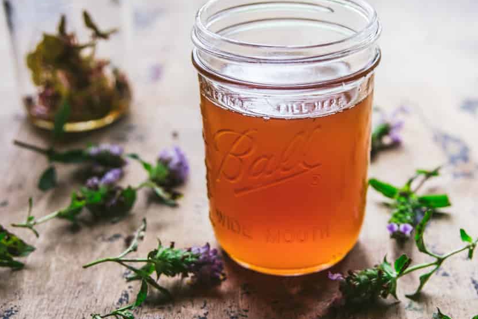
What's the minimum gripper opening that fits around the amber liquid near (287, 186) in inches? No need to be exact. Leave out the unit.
3

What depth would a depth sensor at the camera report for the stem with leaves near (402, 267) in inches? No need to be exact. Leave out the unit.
19

